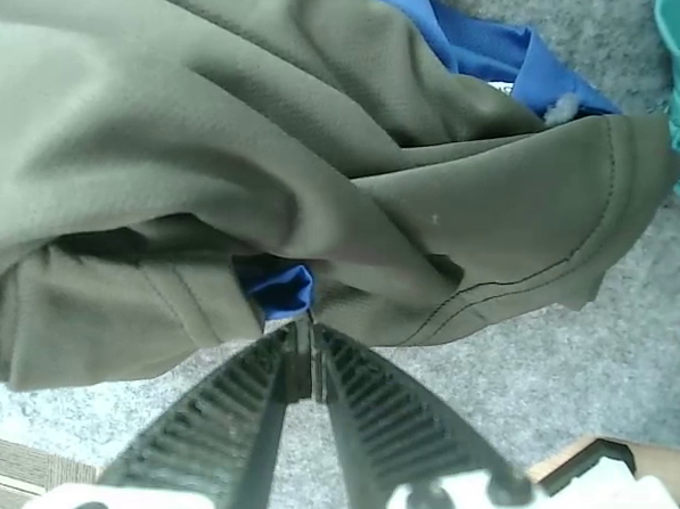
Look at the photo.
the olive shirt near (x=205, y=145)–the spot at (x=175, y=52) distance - 24 mm
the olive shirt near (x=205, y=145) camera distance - 109 mm
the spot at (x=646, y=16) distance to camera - 178 mm
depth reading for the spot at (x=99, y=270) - 113 mm
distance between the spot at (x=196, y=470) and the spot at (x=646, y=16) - 199 mm
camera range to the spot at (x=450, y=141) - 153 mm
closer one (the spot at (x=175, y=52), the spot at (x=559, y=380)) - the spot at (x=175, y=52)
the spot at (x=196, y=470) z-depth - 83 mm
